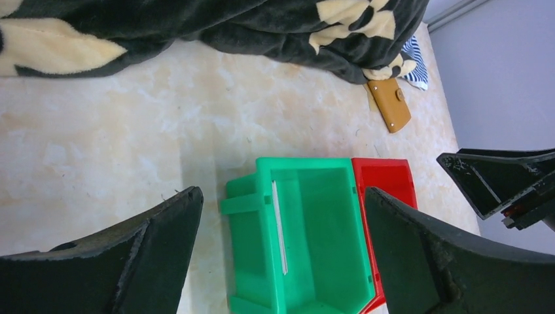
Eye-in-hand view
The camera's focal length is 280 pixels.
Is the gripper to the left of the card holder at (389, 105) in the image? yep
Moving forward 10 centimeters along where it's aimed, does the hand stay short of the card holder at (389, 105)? yep
